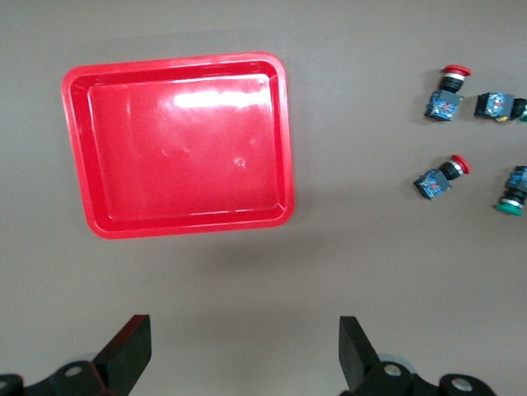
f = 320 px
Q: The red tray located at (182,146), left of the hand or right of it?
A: left
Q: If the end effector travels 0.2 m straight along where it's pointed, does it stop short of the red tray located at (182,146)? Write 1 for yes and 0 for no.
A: 1
